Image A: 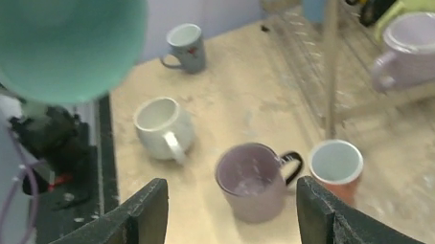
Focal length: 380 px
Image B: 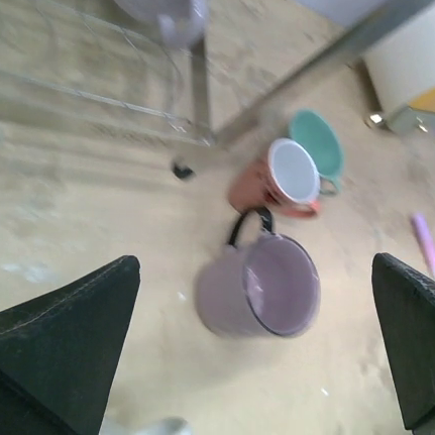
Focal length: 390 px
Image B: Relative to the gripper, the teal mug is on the right.
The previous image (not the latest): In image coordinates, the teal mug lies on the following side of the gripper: left.
